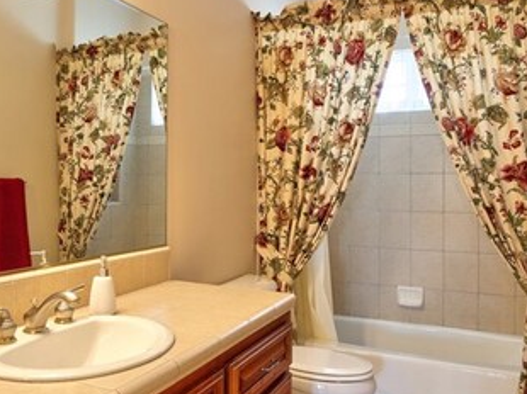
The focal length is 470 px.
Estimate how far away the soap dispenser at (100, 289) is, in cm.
138.0
